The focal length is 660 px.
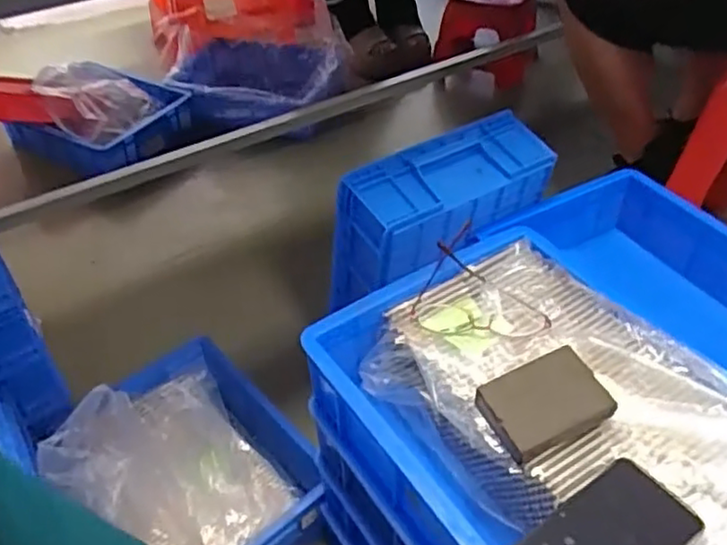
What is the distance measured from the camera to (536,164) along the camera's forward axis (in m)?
0.905

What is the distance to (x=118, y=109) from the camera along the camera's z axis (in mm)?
1458

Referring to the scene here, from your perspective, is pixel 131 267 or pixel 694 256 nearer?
pixel 694 256

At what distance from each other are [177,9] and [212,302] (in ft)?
2.576

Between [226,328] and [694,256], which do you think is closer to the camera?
[694,256]

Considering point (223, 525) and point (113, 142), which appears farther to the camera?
point (113, 142)

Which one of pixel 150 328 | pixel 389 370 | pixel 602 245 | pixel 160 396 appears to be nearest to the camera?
pixel 389 370

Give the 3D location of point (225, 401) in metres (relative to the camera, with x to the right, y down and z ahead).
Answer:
(-0.205, 0.190, 0.977)

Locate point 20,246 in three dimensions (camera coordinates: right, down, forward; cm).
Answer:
(-67.3, -5.0, 127.8)

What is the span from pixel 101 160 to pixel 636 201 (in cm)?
106.9

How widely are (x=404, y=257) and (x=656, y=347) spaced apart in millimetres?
355

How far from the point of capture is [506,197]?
2.972 feet

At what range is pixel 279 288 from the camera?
1.299 m

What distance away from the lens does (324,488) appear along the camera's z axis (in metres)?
0.826

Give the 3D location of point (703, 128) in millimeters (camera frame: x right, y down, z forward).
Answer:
(510, -216, 998)

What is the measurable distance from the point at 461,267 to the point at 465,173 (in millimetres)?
226

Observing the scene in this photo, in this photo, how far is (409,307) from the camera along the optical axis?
2.209 ft

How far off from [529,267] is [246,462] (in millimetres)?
429

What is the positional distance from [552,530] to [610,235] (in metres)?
0.651

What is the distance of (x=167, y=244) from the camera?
134.1 centimetres

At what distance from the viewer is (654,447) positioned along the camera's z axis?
0.569 metres

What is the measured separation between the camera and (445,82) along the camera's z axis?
1.812 metres

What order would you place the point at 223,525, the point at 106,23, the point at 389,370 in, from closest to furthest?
1. the point at 389,370
2. the point at 223,525
3. the point at 106,23
